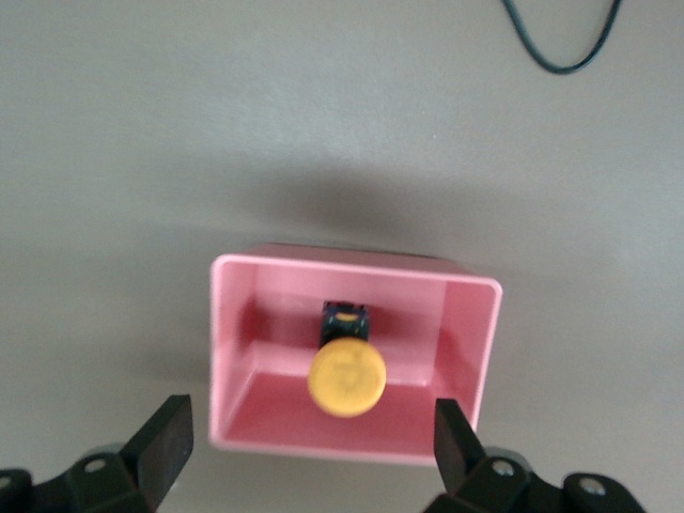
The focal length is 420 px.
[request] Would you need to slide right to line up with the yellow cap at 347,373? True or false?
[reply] true
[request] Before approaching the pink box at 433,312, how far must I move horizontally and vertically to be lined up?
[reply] right: 7.2 cm, up: 0.9 cm
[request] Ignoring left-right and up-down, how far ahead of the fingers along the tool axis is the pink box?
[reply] 11.8 cm
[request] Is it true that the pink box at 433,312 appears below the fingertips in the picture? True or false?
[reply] false
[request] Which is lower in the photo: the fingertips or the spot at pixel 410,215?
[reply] the fingertips
